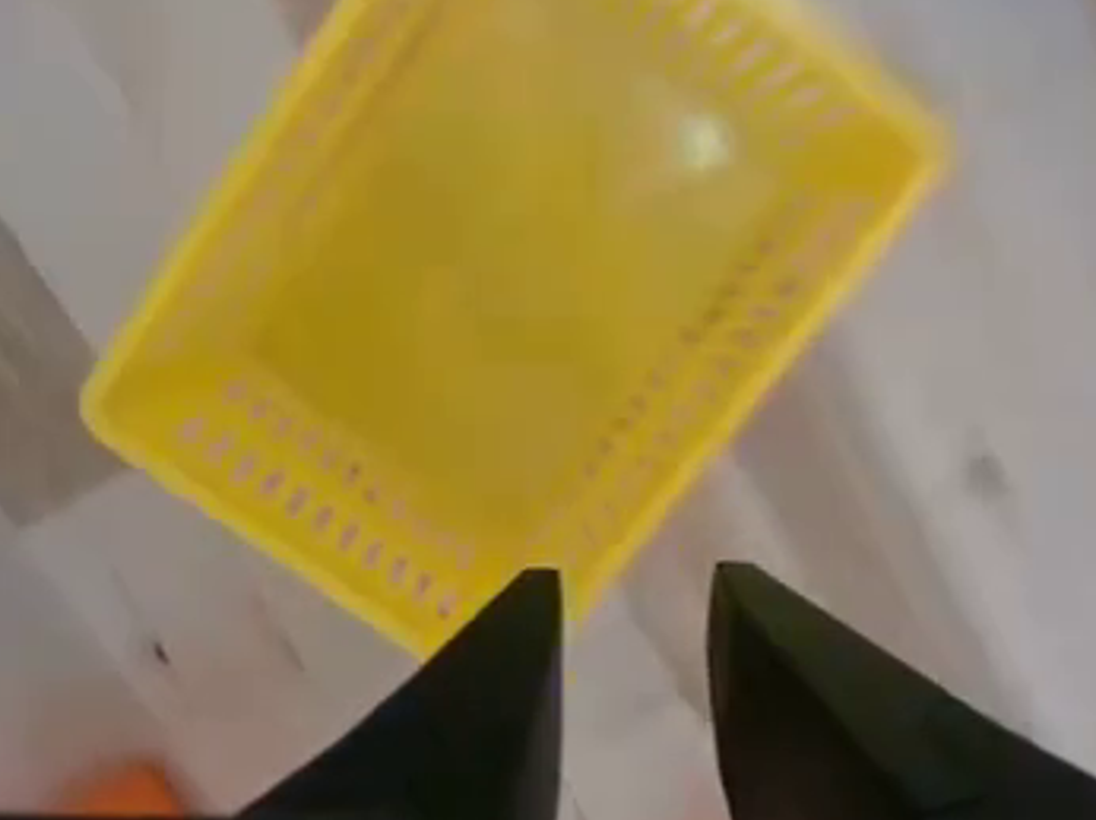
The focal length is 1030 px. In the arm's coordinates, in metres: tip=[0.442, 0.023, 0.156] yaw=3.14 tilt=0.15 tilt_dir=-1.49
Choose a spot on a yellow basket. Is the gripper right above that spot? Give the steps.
Yellow basket: at (511, 305)
Going straight down, the gripper lands at: (590, 379)
Offset right in the picture ≈ -0.020 m
Offset up in the picture ≈ 0.018 m
Picture right, in the arm's axes = (cos(yaw), sin(yaw)) = (cos(3.14), sin(3.14)) = (-1.000, 0.002)
Picture up, in the arm's axes = (-sin(yaw), cos(yaw)) = (-0.002, -1.000)
Move = offset right × picture right + offset up × picture up = -0.020 × (-1.000, 0.002) + 0.018 × (-0.002, -1.000) = (0.020, -0.018) m
Target = tip + move = (0.442, 0.023) + (0.020, -0.018) = (0.462, 0.005) m
Distance to move = √(0.020² + (-0.018)²) = 0.027 m
Lined up (within 0.02 m)? 0.027 ≥ 0.02, so no
